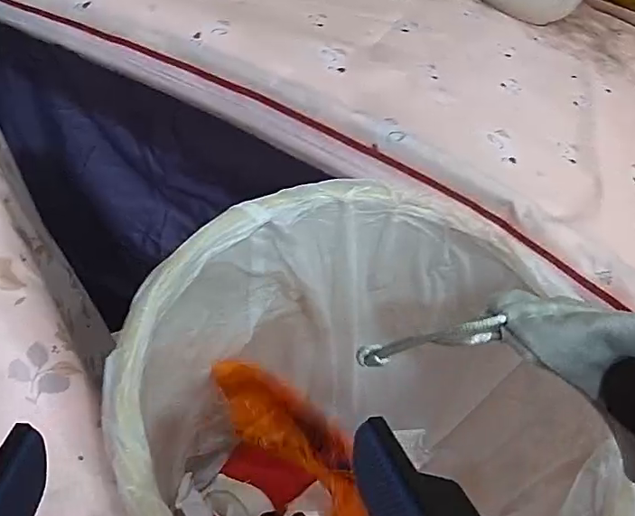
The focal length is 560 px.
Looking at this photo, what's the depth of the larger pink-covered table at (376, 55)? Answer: 395 millimeters.
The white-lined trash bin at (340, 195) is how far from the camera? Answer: 302 millimeters.
